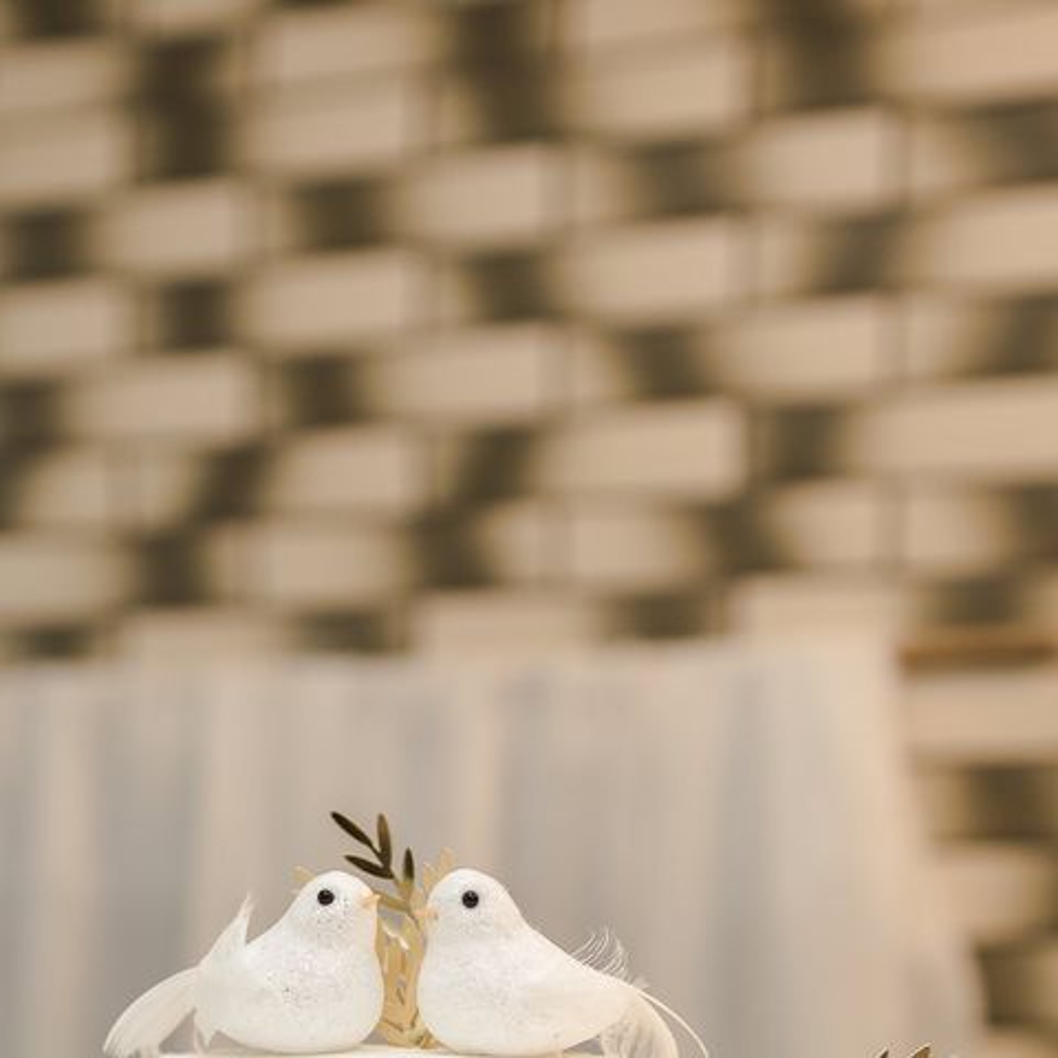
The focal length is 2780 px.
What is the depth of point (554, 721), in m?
2.690
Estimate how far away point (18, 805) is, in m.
2.859
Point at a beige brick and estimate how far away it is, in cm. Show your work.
Location: (651, 450)
Opposite edges: (545, 459), (743, 444)
Apparent span = sqrt((743 - 545)^2 + (459 - 444)^2) = 199 px
True span: about 20.0 cm
Distance = focal length * true span / apparent span = 2780 * 20.0 / 199 = 279.4 cm
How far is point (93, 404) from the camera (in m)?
3.054
